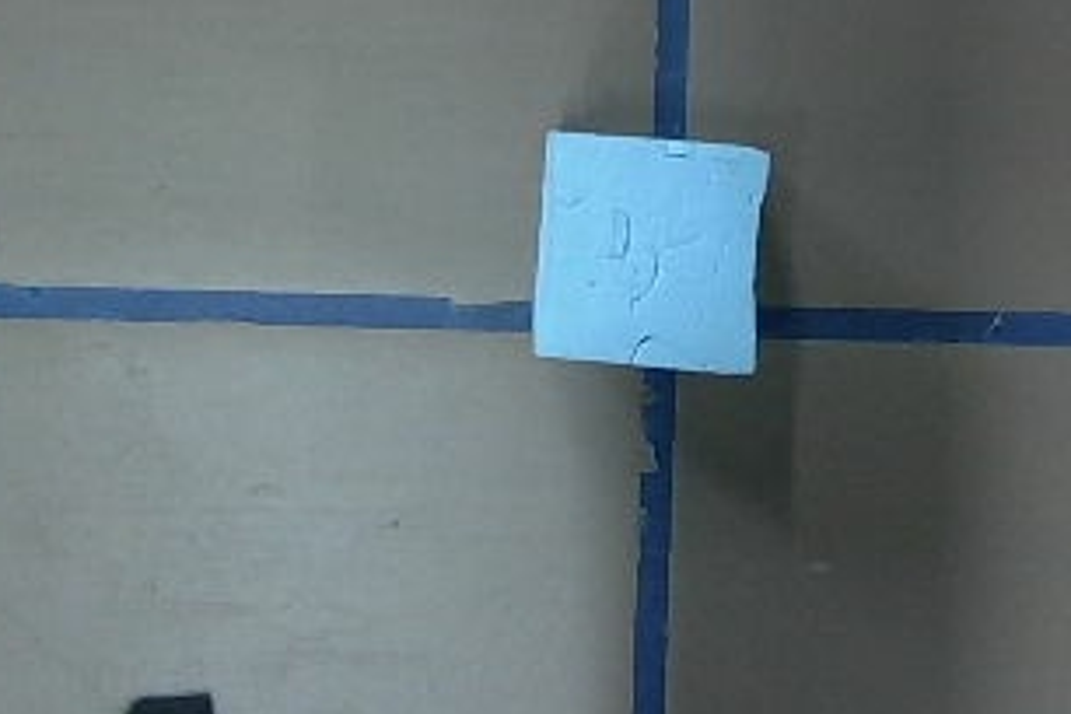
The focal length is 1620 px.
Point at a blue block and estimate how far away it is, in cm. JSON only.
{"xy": [649, 236], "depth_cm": 42.8}
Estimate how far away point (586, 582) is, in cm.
48.9
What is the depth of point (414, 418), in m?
0.49
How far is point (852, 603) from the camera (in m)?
0.49
